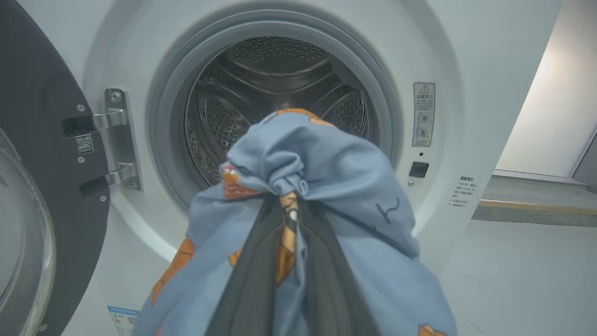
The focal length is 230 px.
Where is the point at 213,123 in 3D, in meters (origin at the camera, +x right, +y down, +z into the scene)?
(-0.225, -0.103, 0.633)

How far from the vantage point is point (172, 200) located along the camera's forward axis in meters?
0.330

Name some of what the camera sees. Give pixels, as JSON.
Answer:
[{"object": "clothes", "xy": [322, 178]}]

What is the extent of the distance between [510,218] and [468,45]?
1.293m

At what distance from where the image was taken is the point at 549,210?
3.494ft

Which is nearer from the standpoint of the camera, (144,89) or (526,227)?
(144,89)

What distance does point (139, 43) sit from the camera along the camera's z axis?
243 mm

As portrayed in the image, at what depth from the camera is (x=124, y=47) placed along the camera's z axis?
0.796 ft

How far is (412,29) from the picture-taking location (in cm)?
24.4

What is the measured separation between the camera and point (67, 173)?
222mm

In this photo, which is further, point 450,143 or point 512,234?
point 512,234

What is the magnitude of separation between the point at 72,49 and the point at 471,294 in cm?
106.2

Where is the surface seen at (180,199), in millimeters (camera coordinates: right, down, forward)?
(-165, 54, 330)

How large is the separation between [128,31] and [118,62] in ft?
0.116

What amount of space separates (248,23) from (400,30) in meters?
0.163

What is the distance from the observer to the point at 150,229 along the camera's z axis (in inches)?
13.71

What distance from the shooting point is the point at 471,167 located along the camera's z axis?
11.57 inches

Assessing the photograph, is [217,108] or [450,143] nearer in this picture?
[450,143]
